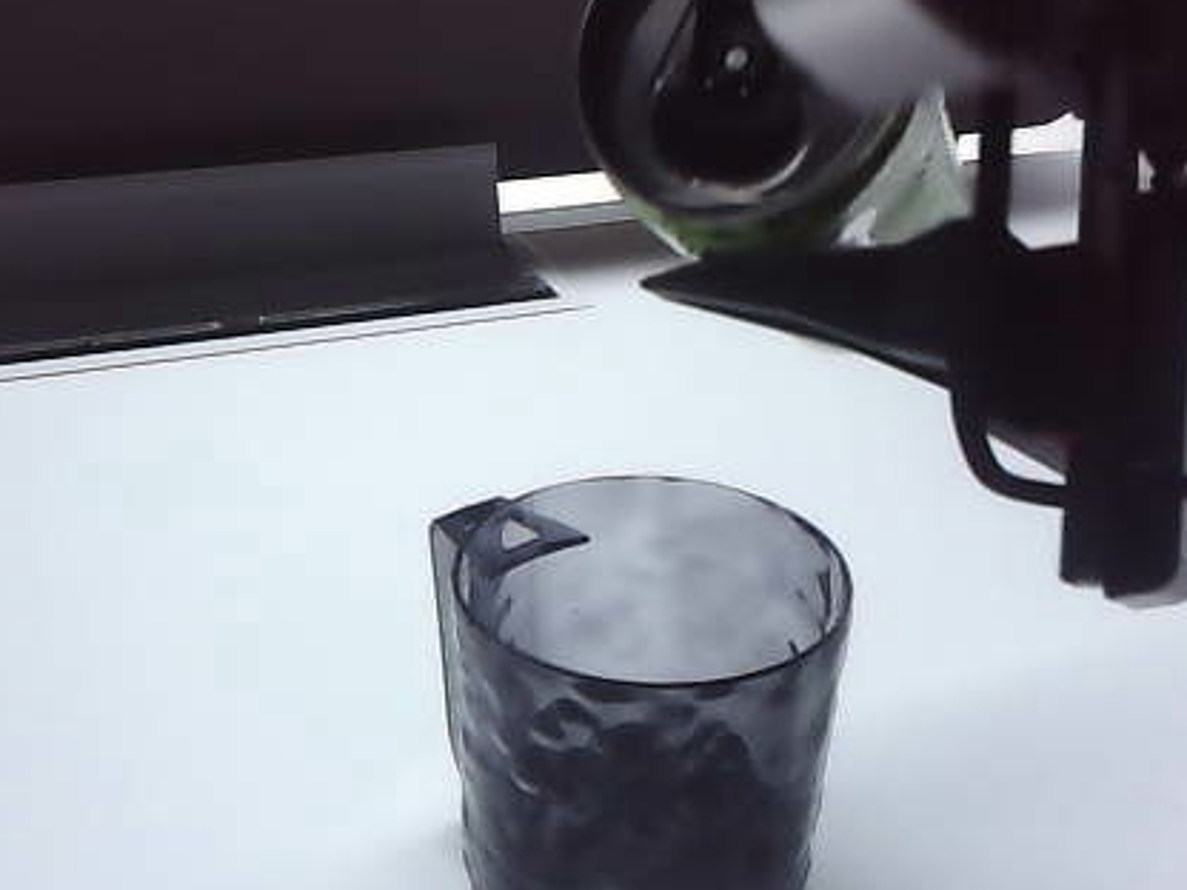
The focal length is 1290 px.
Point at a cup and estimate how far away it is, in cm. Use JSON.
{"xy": [643, 628], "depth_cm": 29.7}
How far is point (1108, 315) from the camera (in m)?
0.18
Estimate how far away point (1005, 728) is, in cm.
35.7
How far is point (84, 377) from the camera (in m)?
0.57
